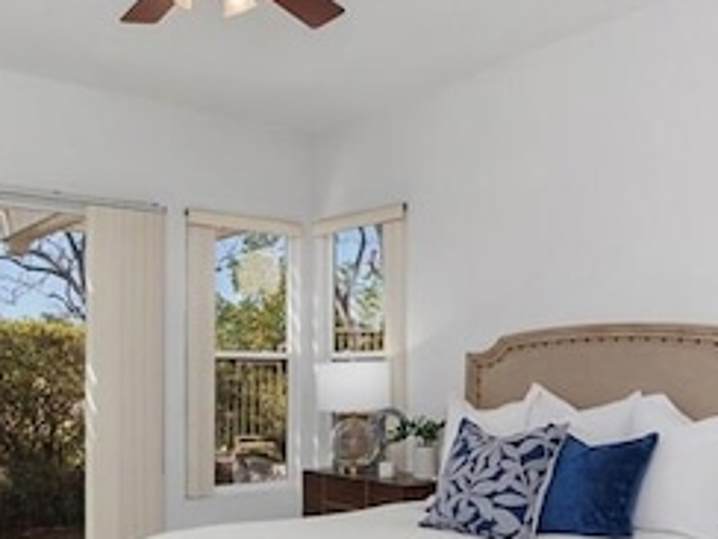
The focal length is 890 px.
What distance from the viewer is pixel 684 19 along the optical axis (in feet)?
12.5

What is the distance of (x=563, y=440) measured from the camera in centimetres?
316

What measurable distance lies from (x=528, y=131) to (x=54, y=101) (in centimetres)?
240

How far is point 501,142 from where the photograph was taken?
14.8ft

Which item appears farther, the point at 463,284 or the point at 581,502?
the point at 463,284

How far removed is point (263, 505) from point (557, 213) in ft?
7.92

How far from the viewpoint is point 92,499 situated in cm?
445

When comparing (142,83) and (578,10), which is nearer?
(578,10)

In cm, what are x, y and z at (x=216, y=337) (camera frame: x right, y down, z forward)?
(-85, 41, 518)

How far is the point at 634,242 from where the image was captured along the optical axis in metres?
3.90

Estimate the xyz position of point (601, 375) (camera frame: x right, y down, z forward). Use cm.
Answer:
(104, 47, 384)

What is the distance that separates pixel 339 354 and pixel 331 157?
1208 millimetres

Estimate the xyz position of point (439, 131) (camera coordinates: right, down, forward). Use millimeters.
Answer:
(415, -702, 4854)

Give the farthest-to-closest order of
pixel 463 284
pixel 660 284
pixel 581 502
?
pixel 463 284, pixel 660 284, pixel 581 502

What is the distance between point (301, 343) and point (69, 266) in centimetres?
150

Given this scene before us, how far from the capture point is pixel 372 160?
5.27 meters

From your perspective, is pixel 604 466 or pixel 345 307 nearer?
pixel 604 466

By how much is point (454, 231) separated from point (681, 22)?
142 cm

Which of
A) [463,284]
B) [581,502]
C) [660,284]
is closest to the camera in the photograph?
[581,502]

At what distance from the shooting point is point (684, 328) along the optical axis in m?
3.60

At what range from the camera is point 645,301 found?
150 inches

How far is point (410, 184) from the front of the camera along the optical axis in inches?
197

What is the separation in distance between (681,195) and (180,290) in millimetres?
2652
